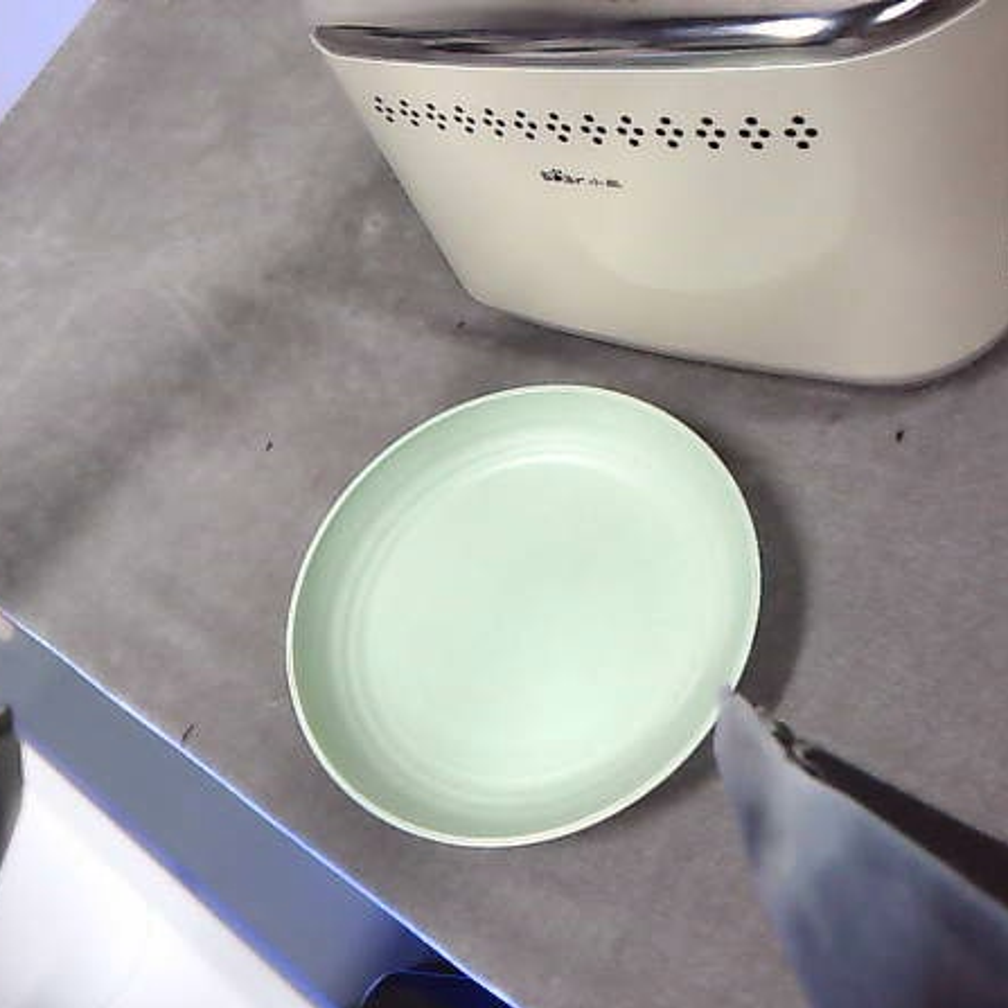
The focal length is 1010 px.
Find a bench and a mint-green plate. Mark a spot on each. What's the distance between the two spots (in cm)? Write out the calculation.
Bench: pixel (163, 341), depth ≈ 62.2 cm
Mint-green plate: pixel (528, 612), depth ≈ 41.7 cm
Gap in the image plane ≈ 24.5 cm
Depth gap = 62.2 − 41.7 = 20.5 cm
Distance = √(gap in the image plane² + depth gap²) = √(24.5² + 20.5²) = 31.9 cm
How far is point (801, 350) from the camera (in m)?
0.379
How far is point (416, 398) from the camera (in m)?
0.507
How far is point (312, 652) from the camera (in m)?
0.437
